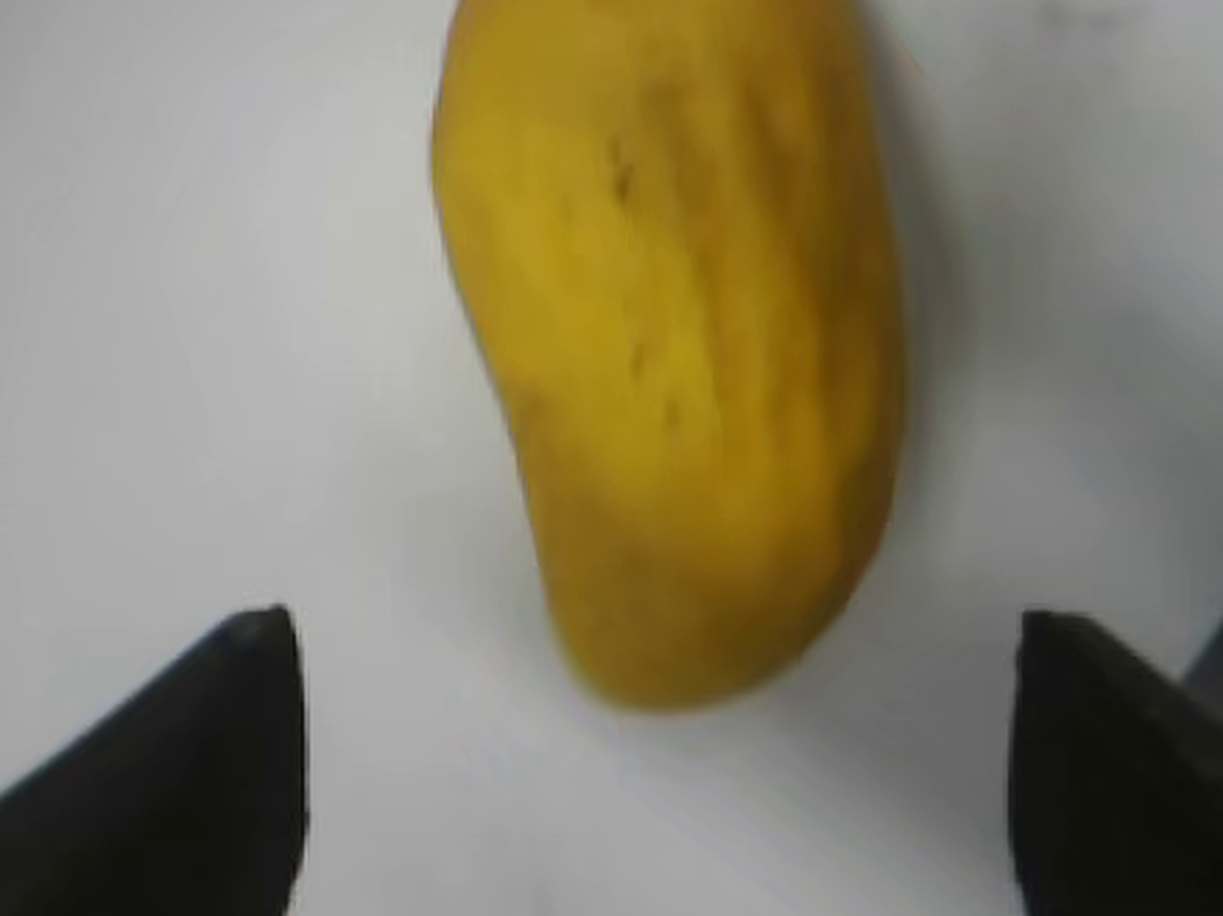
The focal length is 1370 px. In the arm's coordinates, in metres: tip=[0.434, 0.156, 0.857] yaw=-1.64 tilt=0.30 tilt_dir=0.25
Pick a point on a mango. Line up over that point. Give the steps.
Mango: at (677, 252)
Going straight down, the gripper lands at: (685, 591)
Error right in the picture ~ -0.001 m
Error up in the picture ~ 0.041 m
Picture right, in the arm's axes = (cos(yaw), sin(yaw)) = (cos(-1.64), sin(-1.64)) = (-0.069, -0.998)
Picture up, in the arm's axes = (-sin(yaw), cos(yaw)) = (0.998, -0.069)
Move = error right * picture right + error up * picture up = -0.001 * (-0.069, -0.998) + 0.041 * (0.998, -0.069) = (0.041, -0.002) m
Target = tip + move = (0.434, 0.156) + (0.041, -0.002) = (0.475, 0.154) m
Length of the move = sqrt(0.041**2 + (-0.002)**2) = 0.041 m
Lined up already (within 0.02 m)? 0.041 >= 0.02, so no
